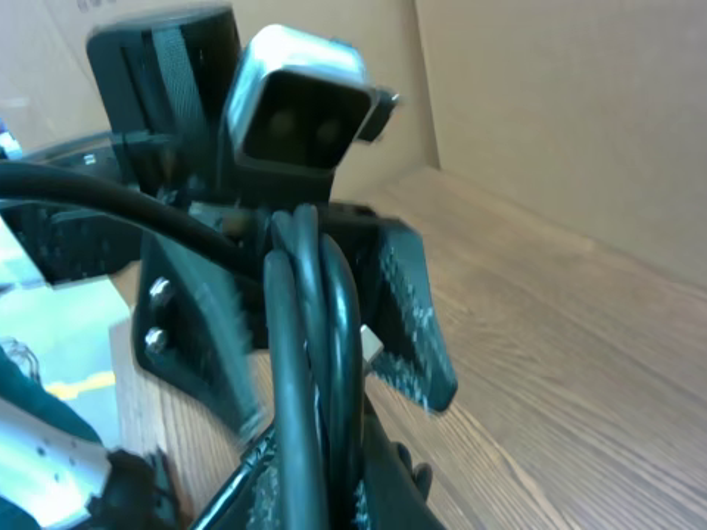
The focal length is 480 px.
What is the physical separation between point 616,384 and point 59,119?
0.949 metres

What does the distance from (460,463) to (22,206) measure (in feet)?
1.650

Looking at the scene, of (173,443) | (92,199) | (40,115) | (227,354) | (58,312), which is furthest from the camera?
(58,312)

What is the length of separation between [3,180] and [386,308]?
14.1 centimetres

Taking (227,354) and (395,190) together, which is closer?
(227,354)

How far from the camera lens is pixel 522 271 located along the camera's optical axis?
31.23 inches

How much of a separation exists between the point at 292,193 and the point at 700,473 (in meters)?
0.534

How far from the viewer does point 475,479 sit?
53.7 cm

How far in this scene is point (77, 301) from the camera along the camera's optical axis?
243.7cm

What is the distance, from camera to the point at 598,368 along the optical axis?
61.3 cm

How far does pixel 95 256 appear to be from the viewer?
0.260 m

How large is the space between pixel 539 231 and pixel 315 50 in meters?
0.791

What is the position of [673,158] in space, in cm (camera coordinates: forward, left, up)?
(62.2, -41.8, 14.0)

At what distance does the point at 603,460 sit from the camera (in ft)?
1.708

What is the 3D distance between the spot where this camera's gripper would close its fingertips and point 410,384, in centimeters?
9.3

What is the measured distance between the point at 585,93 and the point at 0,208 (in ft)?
2.396

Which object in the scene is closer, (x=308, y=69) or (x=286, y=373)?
(x=286, y=373)

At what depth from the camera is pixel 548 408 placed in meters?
0.585

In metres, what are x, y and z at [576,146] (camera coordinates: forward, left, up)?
(0.756, -0.353, 0.188)

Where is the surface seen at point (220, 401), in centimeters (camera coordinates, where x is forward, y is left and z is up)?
(15.0, 4.2, -4.3)

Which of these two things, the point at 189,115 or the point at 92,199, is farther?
the point at 189,115

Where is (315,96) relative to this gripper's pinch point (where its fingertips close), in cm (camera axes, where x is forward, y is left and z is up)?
(7.4, 1.2, 9.4)

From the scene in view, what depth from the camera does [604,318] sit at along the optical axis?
0.676 m

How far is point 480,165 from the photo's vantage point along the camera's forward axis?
39.67 inches

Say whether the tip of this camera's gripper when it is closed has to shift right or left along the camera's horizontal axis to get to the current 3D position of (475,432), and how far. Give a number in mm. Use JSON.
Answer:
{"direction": "right", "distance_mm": 149}

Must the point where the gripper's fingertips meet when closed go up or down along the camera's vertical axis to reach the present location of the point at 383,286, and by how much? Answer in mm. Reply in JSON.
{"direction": "up", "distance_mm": 25}

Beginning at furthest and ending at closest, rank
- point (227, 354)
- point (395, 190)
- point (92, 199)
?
point (395, 190) > point (227, 354) > point (92, 199)
